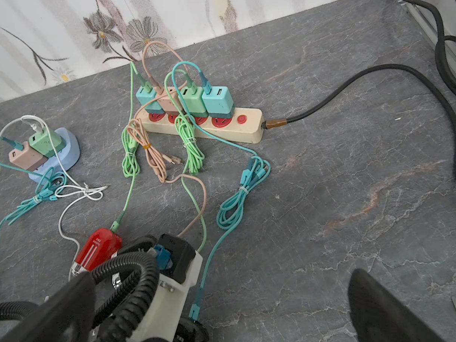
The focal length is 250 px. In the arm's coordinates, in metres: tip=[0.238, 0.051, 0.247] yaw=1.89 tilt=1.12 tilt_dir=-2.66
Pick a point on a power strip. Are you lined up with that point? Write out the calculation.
Power strip: pixel (240, 128)
Going straight down, the gripper lands at: (286, 323)
Error right in the image ≈ -0.033 m
Error up in the image ≈ 0.242 m
Image right, in the arm's axes = (cos(yaw), sin(yaw)) = (cos(1.89), sin(1.89)) = (-0.314, 0.949)
Image up, in the arm's axes = (-sin(yaw), cos(yaw)) = (-0.949, -0.314)
Move = error right × image right + error up × image up = -0.033 × (-0.314, 0.949) + 0.242 × (-0.949, -0.314) = (-0.219, -0.107) m
Goal = tip + move = (0.238, 0.051) + (-0.219, -0.107) = (0.019, -0.056) m
Distance to move = √((-0.219)² + (-0.107)²) = 0.244 m
Lined up (within 0.02 m)? 0.244 ≥ 0.02, so no
